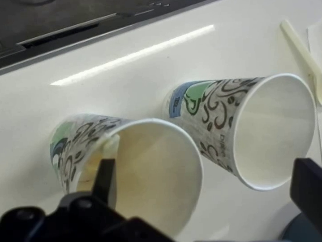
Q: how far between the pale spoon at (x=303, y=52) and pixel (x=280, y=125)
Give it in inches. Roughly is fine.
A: 6
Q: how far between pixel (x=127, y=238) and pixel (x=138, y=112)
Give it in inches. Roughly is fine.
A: 9
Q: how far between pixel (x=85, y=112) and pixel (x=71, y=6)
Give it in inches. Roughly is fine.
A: 35
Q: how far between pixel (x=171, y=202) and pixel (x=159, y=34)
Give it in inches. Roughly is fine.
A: 6
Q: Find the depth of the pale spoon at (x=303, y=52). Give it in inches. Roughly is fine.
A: 16
